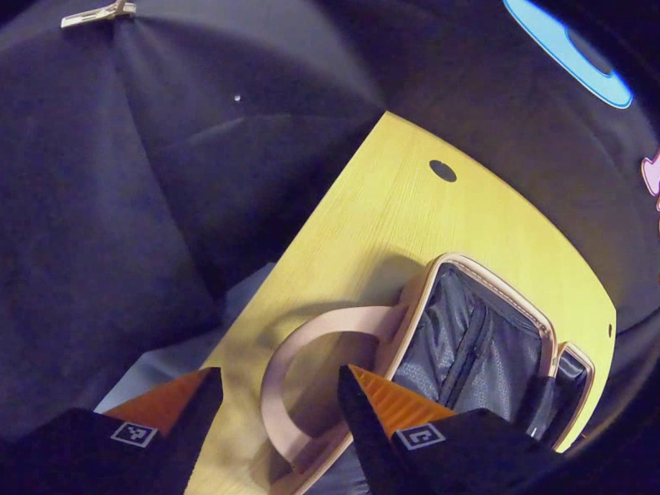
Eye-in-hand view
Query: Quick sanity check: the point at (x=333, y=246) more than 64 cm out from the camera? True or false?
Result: False
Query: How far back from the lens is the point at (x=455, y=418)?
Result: About 7.0 cm
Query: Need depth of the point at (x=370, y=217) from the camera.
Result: About 32.8 cm
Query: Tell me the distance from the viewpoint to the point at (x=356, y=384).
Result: About 11.7 cm
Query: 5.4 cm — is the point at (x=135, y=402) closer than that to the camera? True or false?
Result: False
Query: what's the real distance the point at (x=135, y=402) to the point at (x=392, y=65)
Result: About 59.0 cm
